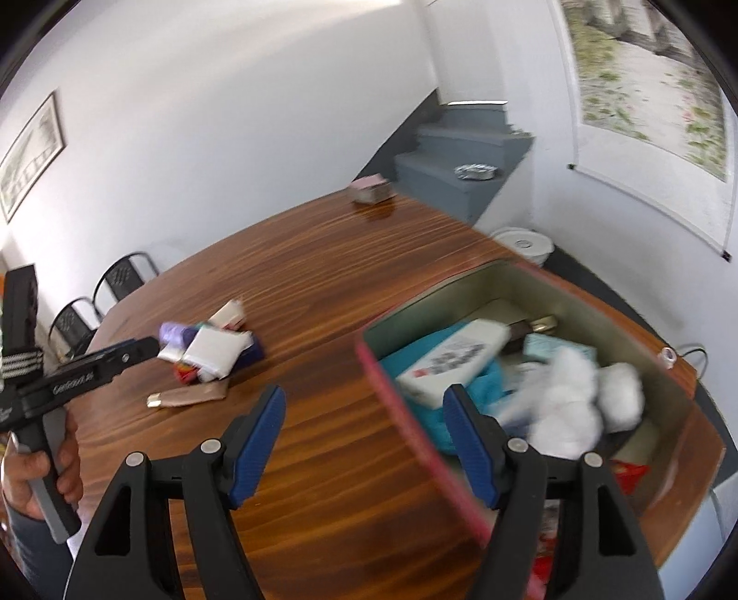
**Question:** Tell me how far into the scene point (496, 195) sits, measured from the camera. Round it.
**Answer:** about 116 centimeters

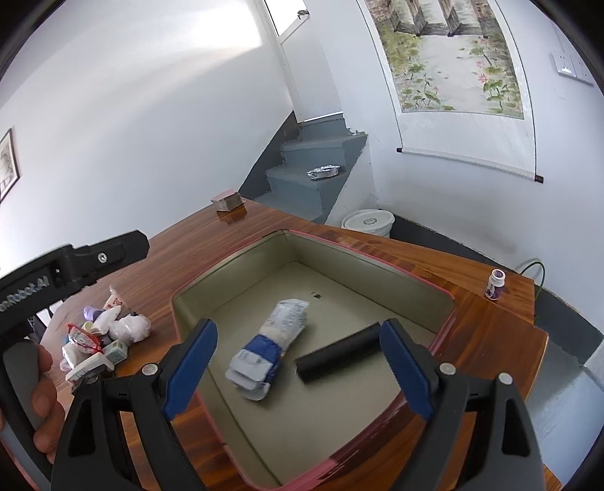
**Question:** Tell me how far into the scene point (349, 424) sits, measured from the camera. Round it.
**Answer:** about 14 centimeters

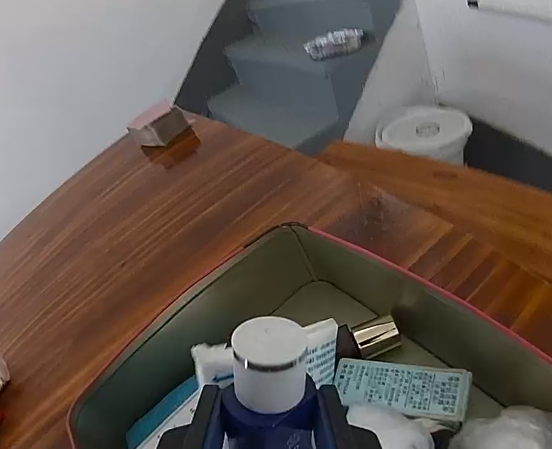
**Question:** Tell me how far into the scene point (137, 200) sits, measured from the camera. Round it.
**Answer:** about 48 centimeters

